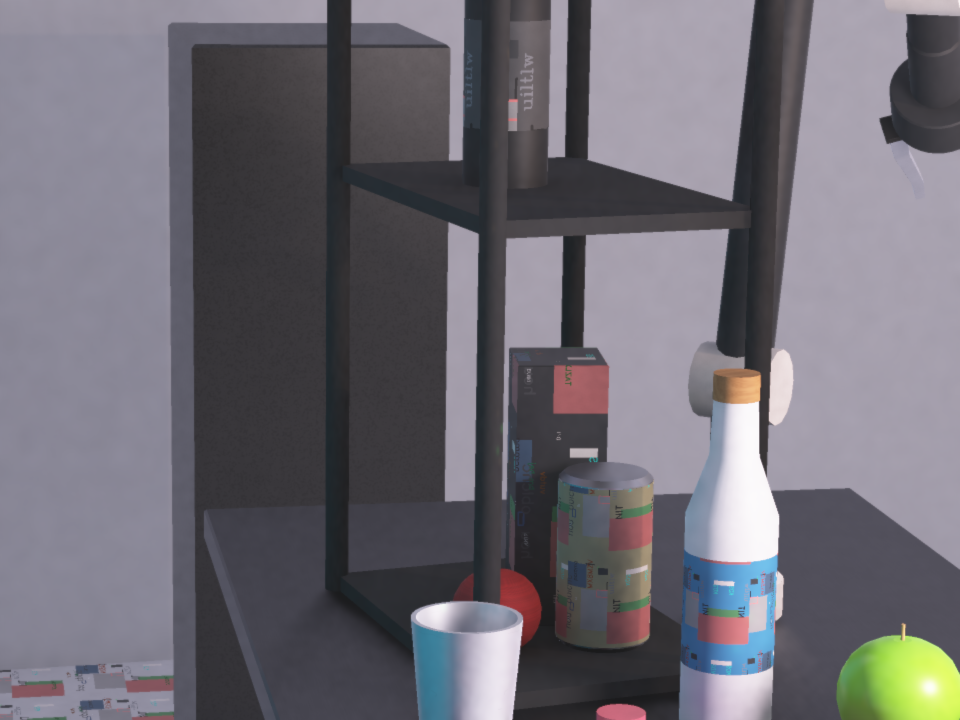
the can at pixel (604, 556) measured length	0.13 meters
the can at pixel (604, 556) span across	0.06 meters
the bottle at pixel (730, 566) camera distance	1.64 meters
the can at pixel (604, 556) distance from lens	1.77 meters
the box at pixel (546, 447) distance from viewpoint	1.82 meters
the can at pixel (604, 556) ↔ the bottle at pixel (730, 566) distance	0.15 meters
